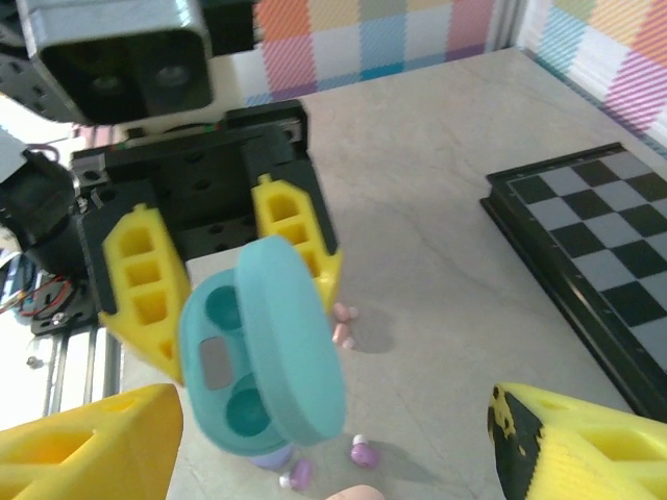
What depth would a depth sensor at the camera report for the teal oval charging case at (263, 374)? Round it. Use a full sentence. The estimated depth of the teal oval charging case at (263, 374) from the camera is 4 in.
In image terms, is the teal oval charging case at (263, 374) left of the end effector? Yep
